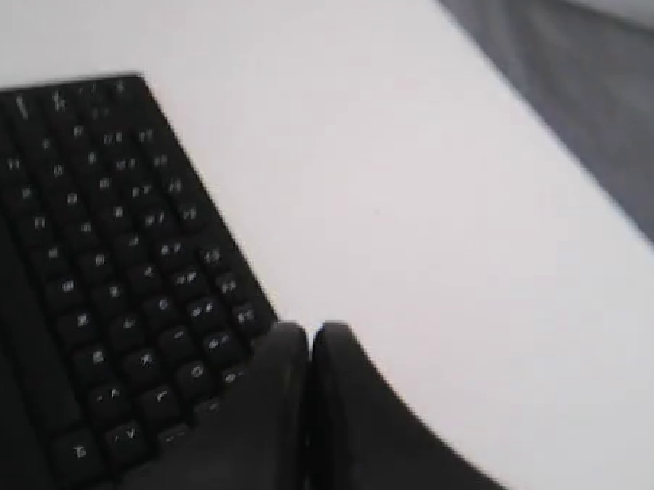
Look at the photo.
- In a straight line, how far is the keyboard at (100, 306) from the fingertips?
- 237 millimetres
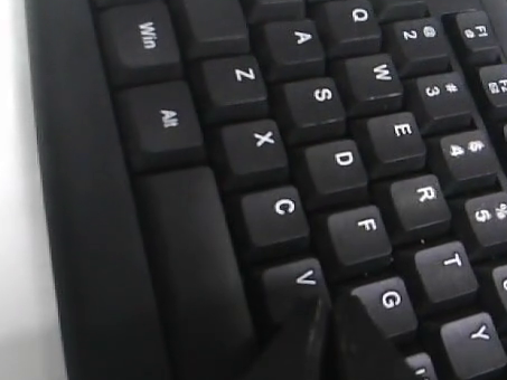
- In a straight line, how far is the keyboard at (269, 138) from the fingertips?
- 58 millimetres
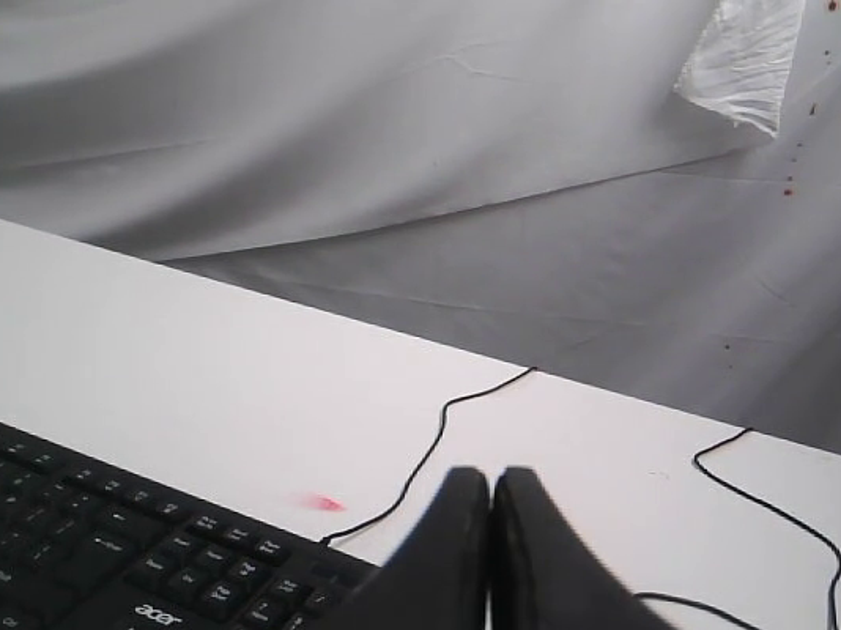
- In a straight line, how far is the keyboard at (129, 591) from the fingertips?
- 305 millimetres
